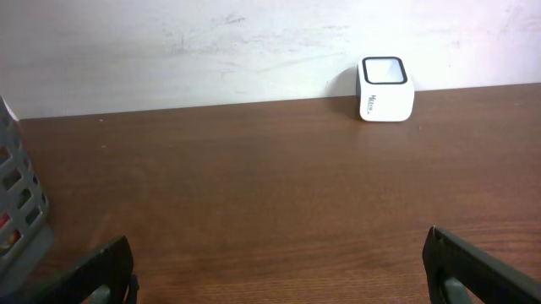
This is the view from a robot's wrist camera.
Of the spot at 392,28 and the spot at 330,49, the spot at 392,28 is higher.
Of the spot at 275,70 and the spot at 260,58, the spot at 260,58 is higher.
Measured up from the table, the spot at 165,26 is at 16.6 cm.
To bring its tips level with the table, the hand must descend 16.2 cm.
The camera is 24.2 cm above the table.
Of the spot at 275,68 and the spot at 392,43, the spot at 275,68 is lower.
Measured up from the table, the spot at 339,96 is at 0.0 cm.
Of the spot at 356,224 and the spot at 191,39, the spot at 356,224 is lower.
